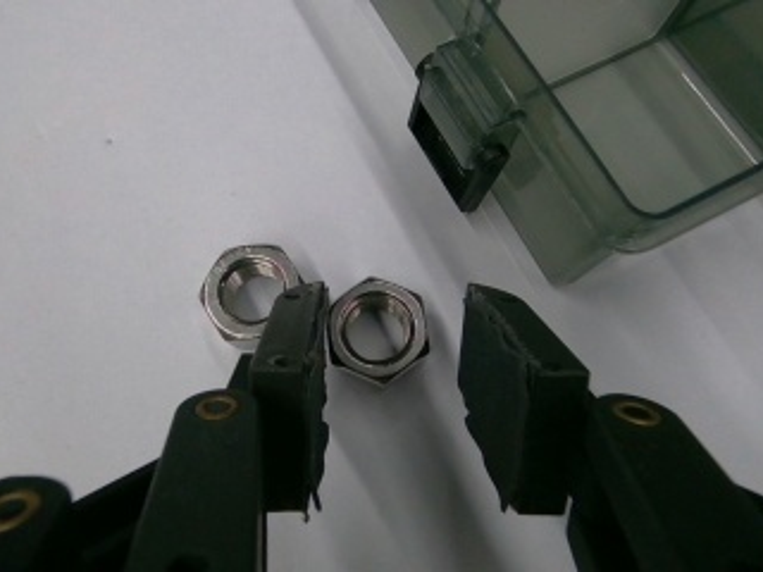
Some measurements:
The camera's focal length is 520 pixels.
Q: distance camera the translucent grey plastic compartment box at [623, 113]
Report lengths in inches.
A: 5.1 in
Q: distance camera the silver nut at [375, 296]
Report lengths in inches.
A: 4.4 in
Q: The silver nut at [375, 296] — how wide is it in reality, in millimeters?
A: 22 mm
